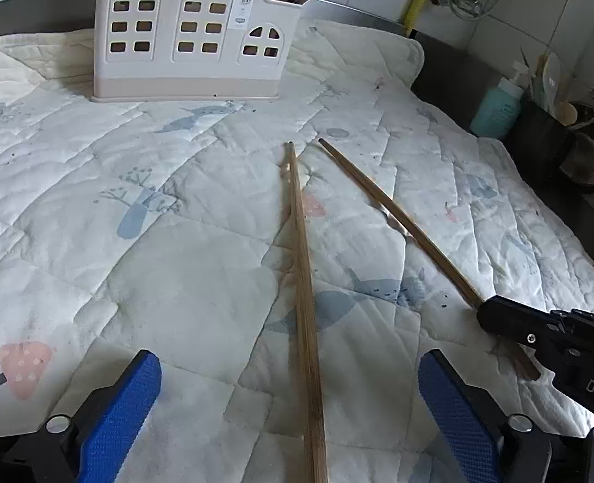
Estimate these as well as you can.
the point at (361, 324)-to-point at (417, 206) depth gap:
4 inches
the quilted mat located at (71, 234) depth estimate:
6 inches
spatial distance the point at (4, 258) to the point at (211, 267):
4 inches
